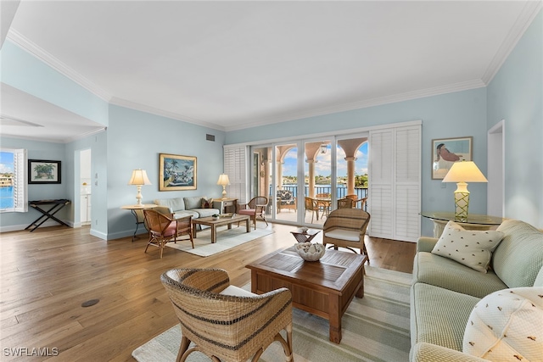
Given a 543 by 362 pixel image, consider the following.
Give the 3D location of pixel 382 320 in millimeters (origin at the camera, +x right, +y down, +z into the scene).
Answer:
(960, 1214, 2012)

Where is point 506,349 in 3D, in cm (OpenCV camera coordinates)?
(87, 63, 86)

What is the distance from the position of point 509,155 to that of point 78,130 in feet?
25.8

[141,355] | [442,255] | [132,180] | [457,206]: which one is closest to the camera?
[141,355]

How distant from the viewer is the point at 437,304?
1.45 m

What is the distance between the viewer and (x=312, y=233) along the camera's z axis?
2.77 meters

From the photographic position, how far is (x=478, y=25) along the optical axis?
2.61 m

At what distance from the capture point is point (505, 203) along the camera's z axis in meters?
3.18

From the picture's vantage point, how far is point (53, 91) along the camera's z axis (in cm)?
336

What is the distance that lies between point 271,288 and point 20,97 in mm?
4118

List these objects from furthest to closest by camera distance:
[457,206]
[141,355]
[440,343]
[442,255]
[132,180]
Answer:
[132,180] → [457,206] → [442,255] → [141,355] → [440,343]

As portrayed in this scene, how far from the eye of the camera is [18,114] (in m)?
4.00

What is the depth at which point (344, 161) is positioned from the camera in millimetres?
5480

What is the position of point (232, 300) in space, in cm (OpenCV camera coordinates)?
(-18, 56, 108)

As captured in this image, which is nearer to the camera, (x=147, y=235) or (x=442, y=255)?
(x=442, y=255)

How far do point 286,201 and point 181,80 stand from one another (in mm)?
3996

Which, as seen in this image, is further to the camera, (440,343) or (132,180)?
(132,180)

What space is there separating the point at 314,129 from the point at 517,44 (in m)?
3.61

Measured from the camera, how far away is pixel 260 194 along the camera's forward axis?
7062 millimetres

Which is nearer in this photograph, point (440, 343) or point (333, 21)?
point (440, 343)

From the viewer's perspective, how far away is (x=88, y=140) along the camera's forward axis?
5609 millimetres

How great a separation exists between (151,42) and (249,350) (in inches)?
133

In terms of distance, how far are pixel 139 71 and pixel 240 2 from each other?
7.34 feet
